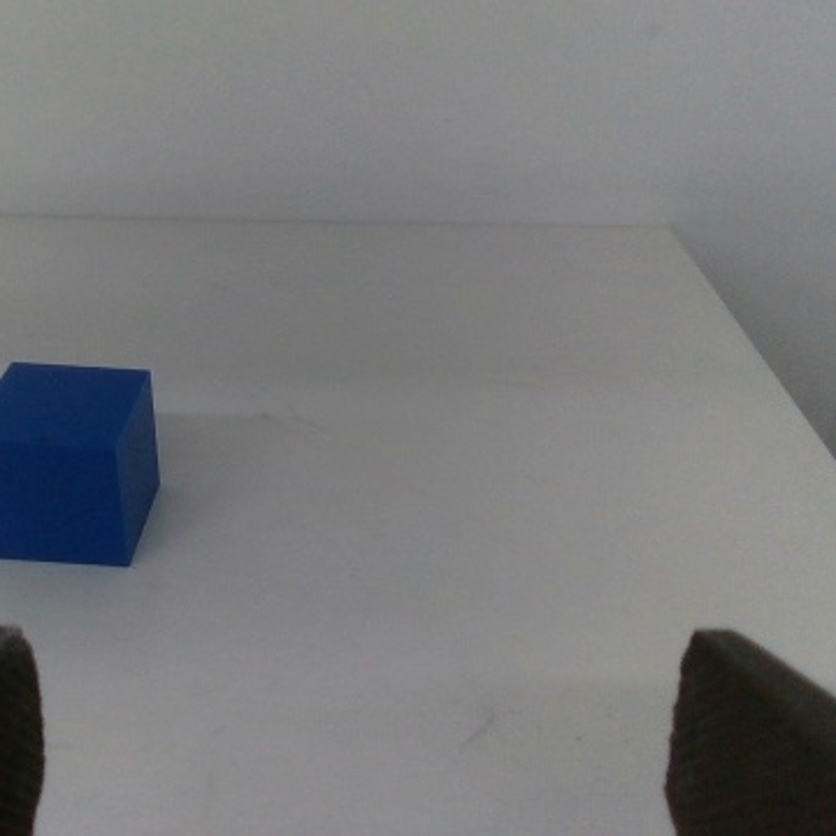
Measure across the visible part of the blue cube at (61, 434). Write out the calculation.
Physical size ≈ 6.8 cm
Edges: (54, 560), (66, 365)
Apparent size = sqrt((66 - 54)^2 + (560 - 365)^2) = 195 px
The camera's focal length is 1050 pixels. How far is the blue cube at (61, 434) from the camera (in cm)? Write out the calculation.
Depth = focal length * physical size / apparent size = 1050 * 6.8 / 195 = 36.6 cm
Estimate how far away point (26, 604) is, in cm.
34.6
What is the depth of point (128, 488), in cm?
35.2
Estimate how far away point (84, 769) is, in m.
0.289
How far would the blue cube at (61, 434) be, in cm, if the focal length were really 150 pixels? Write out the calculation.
Depth = focal length * physical size / apparent size = 150 * 6.8 / 195 = 5.2 cm
